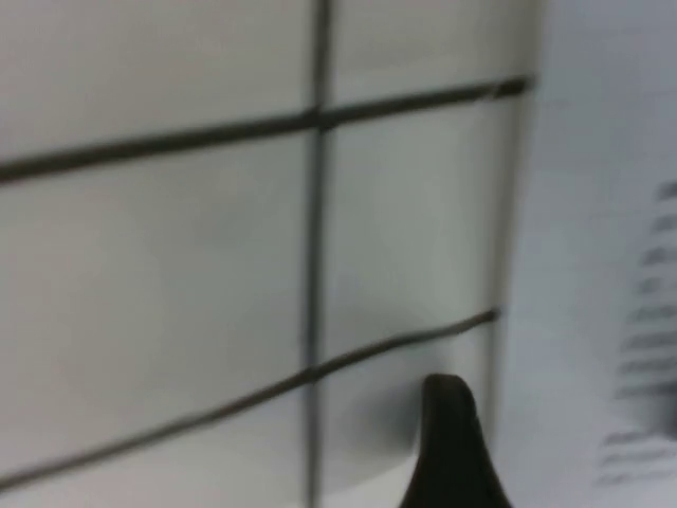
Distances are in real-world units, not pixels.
The Euclidean distance from pixel (462, 197) to pixel (274, 186) measures 3.6 cm.
Pixel (443, 409) and pixel (462, 197) differ in depth, and the closer of them is pixel (443, 409).
Between pixel (460, 175) and pixel (279, 239), the distance is 3.5 cm.
The z-distance from the camera to pixel (458, 176) is 11.6 cm.
